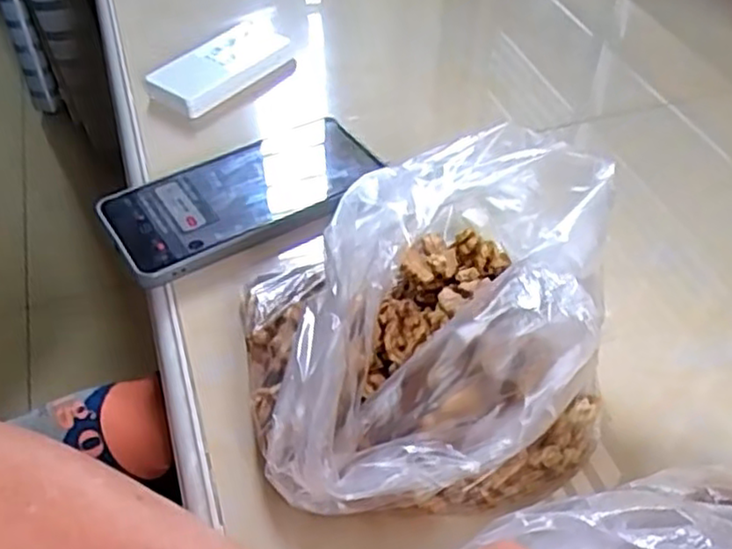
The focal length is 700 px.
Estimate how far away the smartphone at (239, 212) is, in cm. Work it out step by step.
Opposite edges: (116, 248), (367, 150)
True size parallel to the image plane ≈ 16.0 cm
Apparent size = √((367 - 116)² + (248 - 150)²) = 269 px
Distance = focal length × true size / apparent size = 700 × 16.0 / 269 = 41.6 cm
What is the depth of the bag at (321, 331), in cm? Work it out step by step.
Opposite edges: (491, 128), (491, 512)
True size parallel to the image plane ≈ 16.6 cm
Apparent size = 512 - 128 = 384 px
Distance = focal length × true size / apparent size = 700 × 16.6 / 384 = 30.3 cm
